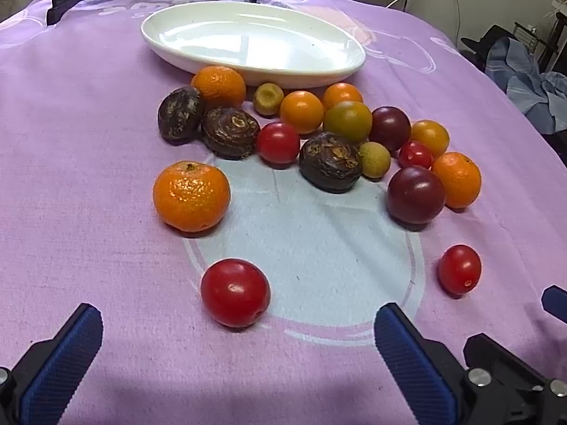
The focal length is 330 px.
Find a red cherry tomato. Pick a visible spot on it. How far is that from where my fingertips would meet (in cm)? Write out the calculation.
Where the fingertips would meet: at (236, 301), depth ≈ 13.1 cm
Red cherry tomato: at (276, 140), depth ≈ 22.0 cm
Forward = object depth - fingertip depth = 22.0 - 13.1 = 8.9 cm
Right of the fingertips ≈ 2.7 cm
Down from the fingertips ≈ -8.5 cm
Straight-line distance = √(forward² + right² + down²) = √(8.9² + 2.7² + (-8.5)²) = 12.6 cm
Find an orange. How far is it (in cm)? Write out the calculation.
Location: (192, 192)
Edges: (152, 196), (230, 196)
Apparent size = 230 - 152 = 78 px
True size ≈ 4.2 cm
Distance = focal length × true size / apparent size = 330 × 4.2 / 78 = 17.8 cm
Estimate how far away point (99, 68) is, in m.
0.307
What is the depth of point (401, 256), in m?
0.191
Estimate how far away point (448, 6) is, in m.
0.945
